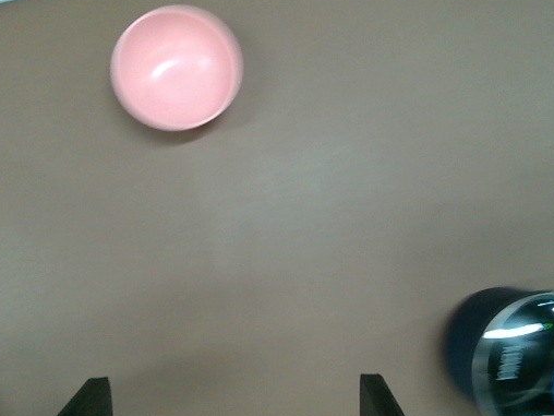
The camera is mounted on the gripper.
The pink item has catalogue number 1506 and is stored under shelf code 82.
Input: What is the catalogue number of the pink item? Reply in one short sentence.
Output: Its catalogue number is 1506.
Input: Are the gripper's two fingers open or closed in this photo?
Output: The gripper is open.
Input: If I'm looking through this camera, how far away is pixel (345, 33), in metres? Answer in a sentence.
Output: Its depth is about 0.542 m.
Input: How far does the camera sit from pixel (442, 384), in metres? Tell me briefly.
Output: Depth: 0.529 m.
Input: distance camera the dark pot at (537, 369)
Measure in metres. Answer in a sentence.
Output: Its depth is about 0.430 m.
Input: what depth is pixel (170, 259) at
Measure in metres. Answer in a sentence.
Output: It's about 0.505 m away.
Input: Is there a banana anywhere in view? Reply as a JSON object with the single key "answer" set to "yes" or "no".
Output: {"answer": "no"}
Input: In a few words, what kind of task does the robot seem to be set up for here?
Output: Probably tabletop pick-and-place
